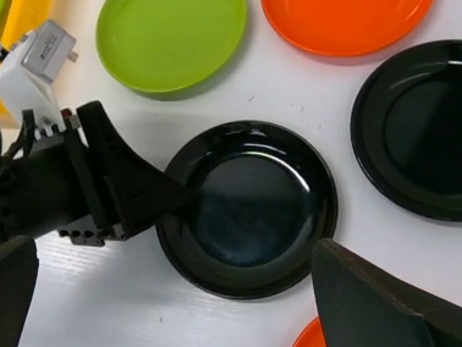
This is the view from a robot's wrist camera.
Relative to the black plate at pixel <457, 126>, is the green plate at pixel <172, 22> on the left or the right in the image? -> Left
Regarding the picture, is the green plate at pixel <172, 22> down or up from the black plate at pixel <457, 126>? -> Up
